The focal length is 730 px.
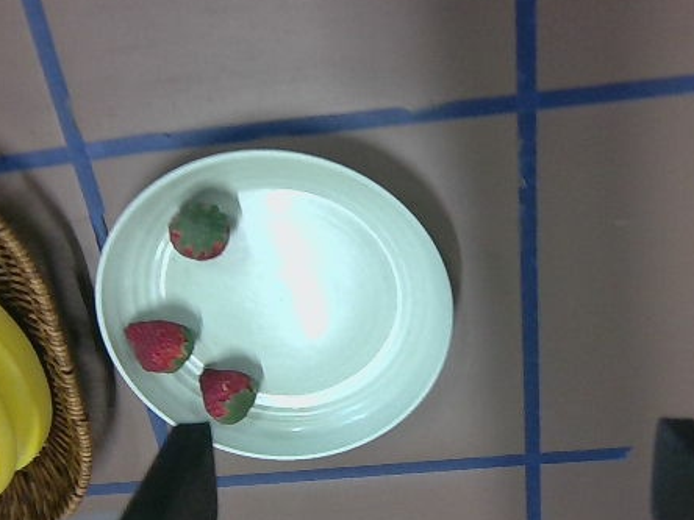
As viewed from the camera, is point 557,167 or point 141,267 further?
point 141,267

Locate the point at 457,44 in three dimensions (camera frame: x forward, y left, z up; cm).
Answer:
(35.8, -5.4, 10.6)

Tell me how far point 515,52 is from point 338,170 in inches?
4.13

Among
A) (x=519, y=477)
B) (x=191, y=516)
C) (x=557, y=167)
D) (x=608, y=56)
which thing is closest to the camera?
(x=191, y=516)

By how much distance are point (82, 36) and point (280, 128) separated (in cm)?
10.8

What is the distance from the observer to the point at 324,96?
0.374 metres

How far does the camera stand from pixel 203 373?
1.443 feet

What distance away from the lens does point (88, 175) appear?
40.4cm

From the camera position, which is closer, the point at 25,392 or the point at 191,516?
the point at 191,516

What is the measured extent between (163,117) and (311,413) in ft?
0.638

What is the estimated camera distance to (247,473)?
0.490m

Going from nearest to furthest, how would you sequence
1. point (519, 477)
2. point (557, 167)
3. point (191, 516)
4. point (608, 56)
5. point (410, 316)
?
point (191, 516)
point (608, 56)
point (557, 167)
point (410, 316)
point (519, 477)

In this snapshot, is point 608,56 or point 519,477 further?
point 519,477

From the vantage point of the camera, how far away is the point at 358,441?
43.7 centimetres

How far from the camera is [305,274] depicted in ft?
1.359

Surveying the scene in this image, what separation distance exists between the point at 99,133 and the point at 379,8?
0.161 metres

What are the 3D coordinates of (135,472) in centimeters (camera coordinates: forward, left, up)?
(49.7, 14.2, -14.3)

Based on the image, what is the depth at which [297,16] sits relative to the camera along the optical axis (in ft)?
1.175

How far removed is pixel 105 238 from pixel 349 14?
0.186m

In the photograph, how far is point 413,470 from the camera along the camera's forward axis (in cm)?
47.7

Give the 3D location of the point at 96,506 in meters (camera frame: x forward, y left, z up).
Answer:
(0.513, 0.173, -0.171)

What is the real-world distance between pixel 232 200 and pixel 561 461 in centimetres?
26.6

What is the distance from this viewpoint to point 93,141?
15.57 inches
